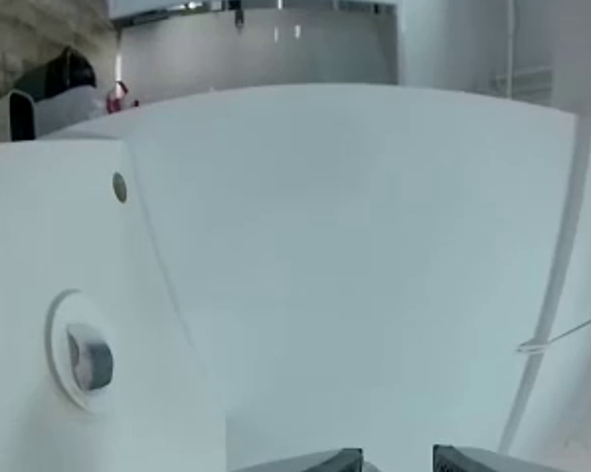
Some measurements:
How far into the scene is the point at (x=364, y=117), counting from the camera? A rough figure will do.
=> About 0.76 m
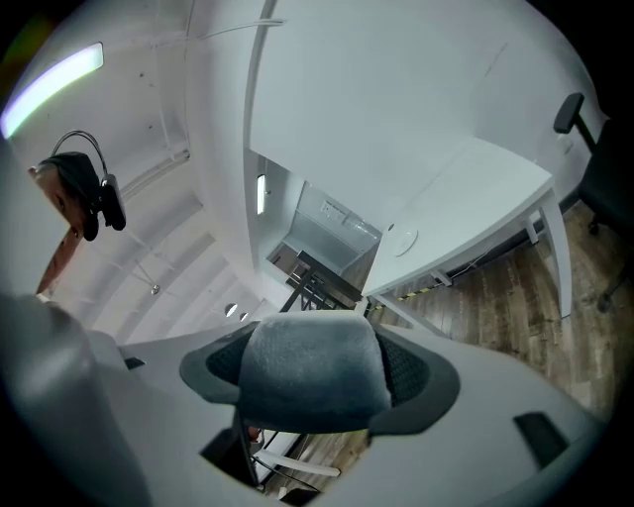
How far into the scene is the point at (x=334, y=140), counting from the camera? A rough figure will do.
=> About 0.86 m
